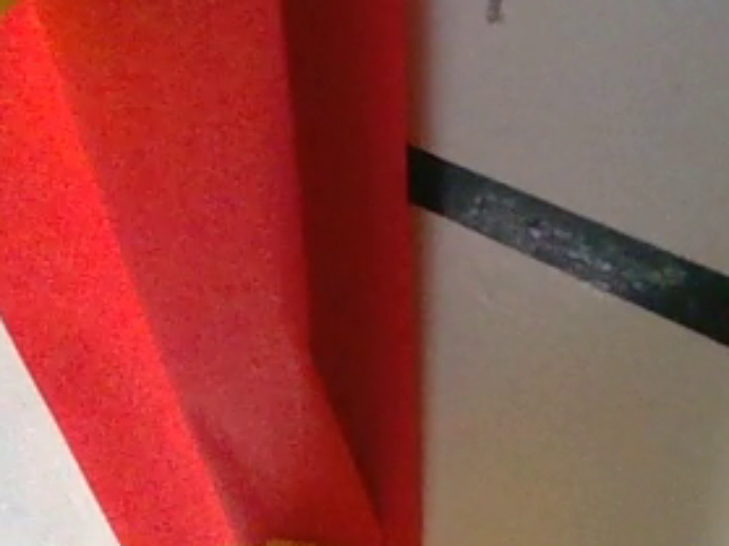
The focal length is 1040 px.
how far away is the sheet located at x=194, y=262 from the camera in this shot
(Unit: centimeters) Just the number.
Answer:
8.6
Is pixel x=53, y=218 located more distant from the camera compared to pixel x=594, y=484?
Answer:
Yep.
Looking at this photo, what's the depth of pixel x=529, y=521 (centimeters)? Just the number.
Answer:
7.4
